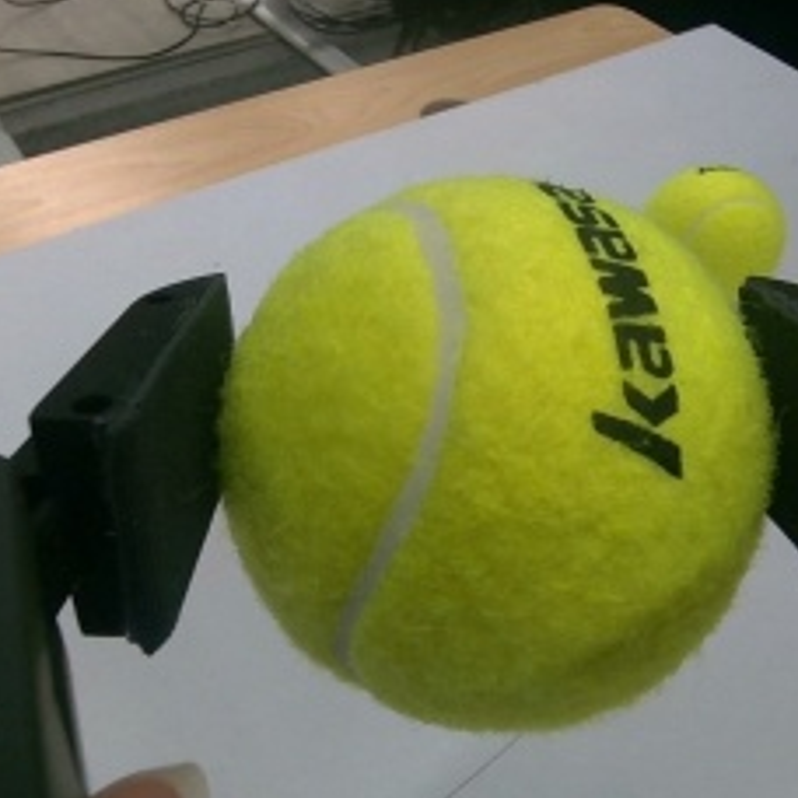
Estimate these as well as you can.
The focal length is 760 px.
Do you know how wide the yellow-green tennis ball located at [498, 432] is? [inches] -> 2.2 inches.
